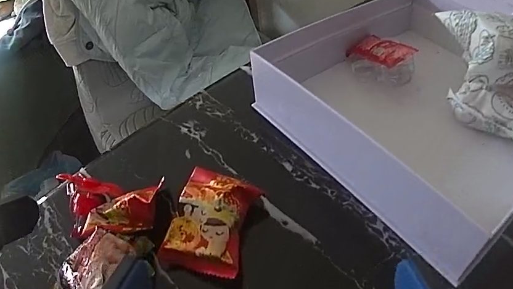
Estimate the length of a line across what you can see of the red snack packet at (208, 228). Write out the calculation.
Physical size ≈ 6.7 cm
Endpoints: (195, 271), (225, 175)
Size in the image = √((225 − 195)² + (271 − 175)²) = 101 px
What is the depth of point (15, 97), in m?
0.816
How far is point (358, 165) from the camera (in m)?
0.246
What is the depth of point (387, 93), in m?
0.336
